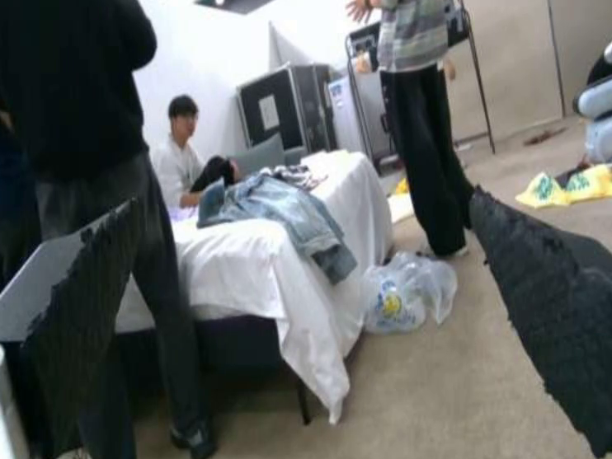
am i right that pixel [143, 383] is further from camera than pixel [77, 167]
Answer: Yes
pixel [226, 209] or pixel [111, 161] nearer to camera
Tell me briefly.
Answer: Comparing pixel [226, 209] with pixel [111, 161], the nearer to the camera is pixel [111, 161].
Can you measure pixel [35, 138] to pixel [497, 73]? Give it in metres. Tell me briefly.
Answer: Taking depth into account, pixel [35, 138] and pixel [497, 73] are 4.87 m apart.
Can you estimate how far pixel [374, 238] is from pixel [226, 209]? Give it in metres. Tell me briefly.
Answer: The Euclidean distance from pixel [226, 209] to pixel [374, 238] measures 0.94 m.
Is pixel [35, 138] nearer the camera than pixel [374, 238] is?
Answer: Yes
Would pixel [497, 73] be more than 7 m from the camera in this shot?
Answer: No
